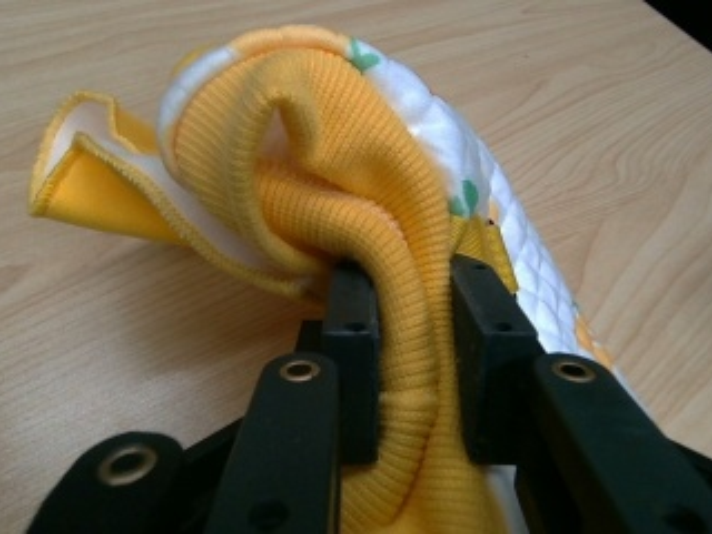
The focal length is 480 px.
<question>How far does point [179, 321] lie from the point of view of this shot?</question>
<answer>I'd say 18.0cm.</answer>
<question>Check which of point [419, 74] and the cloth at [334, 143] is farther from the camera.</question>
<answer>Point [419, 74] is the more distant one.</answer>
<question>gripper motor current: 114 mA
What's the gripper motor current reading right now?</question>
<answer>114 mA</answer>
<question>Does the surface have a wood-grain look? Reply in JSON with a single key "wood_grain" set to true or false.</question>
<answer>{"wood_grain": true}</answer>
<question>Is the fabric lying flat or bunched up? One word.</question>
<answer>Bunched</answer>
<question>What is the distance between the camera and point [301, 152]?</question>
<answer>9.0cm.</answer>
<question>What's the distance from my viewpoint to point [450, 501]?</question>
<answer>Close to 8.0cm.</answer>
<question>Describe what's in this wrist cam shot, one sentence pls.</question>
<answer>A black two-jaw gripper is pinching a ribbed yellow fabric item with a white quilted, patterned part, above a light wood-grain surface.</answer>
